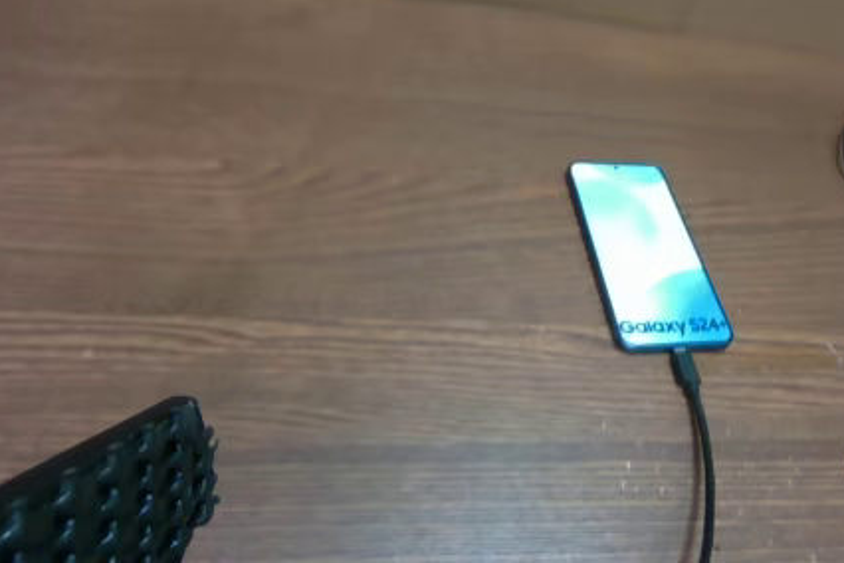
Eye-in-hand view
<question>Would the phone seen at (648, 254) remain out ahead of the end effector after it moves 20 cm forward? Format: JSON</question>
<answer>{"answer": true}</answer>
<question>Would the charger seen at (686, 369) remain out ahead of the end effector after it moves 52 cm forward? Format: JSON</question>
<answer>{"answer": false}</answer>
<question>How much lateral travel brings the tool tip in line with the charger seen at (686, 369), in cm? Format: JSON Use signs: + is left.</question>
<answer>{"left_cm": -9.5}</answer>
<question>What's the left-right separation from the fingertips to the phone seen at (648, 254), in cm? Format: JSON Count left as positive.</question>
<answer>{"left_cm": -8.4}</answer>
